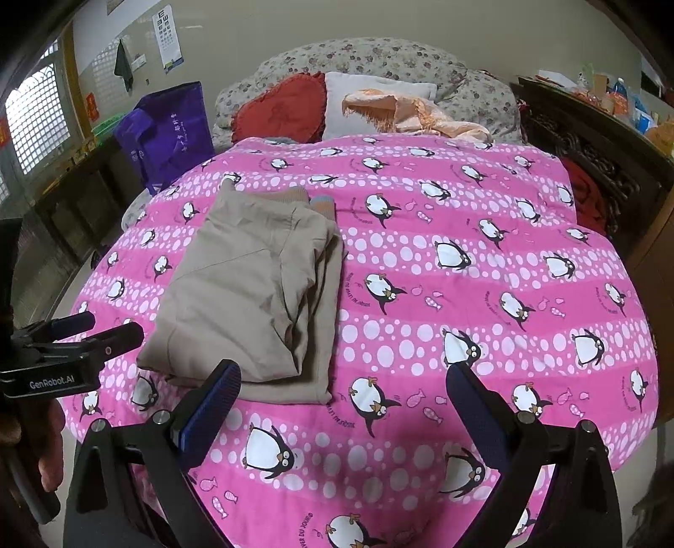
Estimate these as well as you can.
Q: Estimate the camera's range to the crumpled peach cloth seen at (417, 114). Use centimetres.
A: 63.6 centimetres
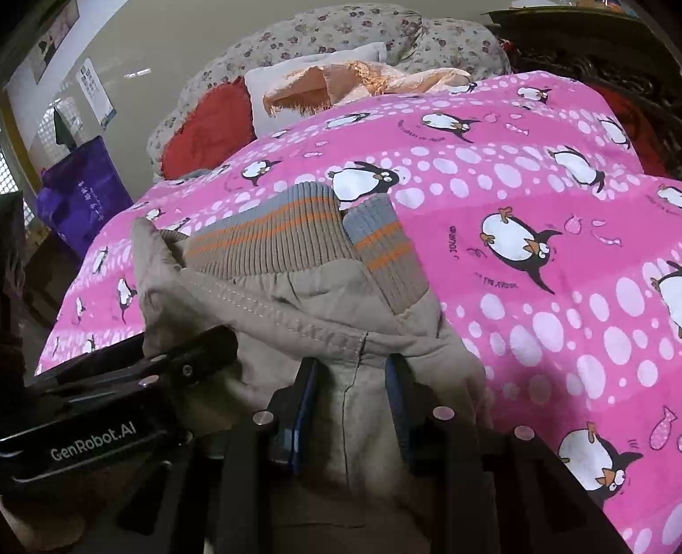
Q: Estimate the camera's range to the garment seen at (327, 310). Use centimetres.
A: 11.6 centimetres
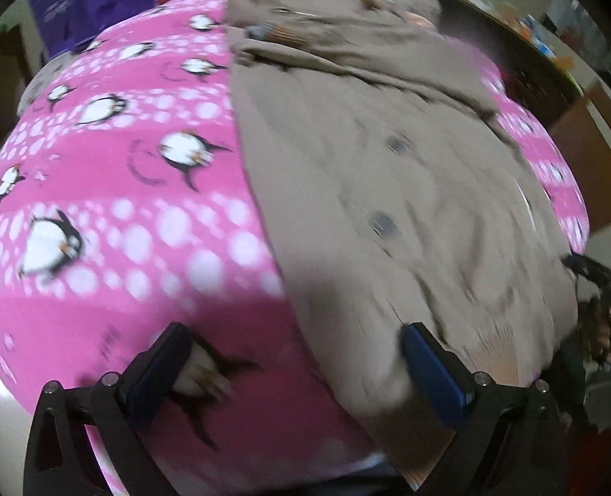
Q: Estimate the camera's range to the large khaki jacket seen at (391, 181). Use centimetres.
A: 16.4 centimetres
